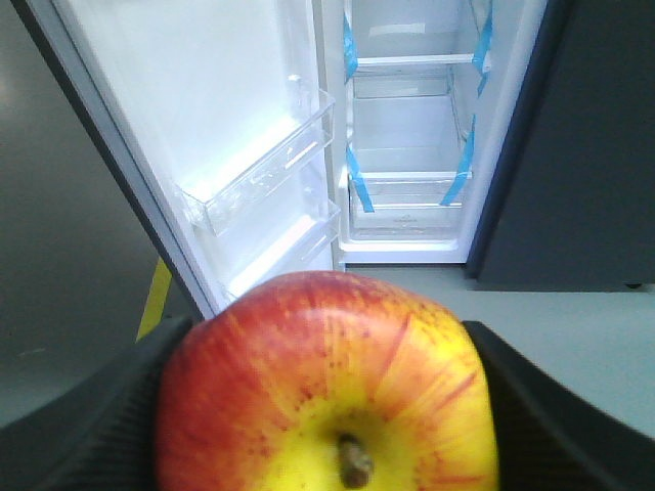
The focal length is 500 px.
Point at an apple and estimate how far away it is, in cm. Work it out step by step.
Location: (333, 381)
Opposite edges: (162, 381), (485, 381)
Size in the image = 485 - 162 = 323 px
Actual size ≈ 5.9 cm
Distance = focal length · actual size / size in the image = 500 · 5.9 / 323 = 9.1 cm
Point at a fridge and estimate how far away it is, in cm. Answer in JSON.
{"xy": [278, 137], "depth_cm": 77.5}
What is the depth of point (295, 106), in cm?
76.9
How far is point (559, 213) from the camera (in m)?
1.028
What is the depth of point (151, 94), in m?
0.550
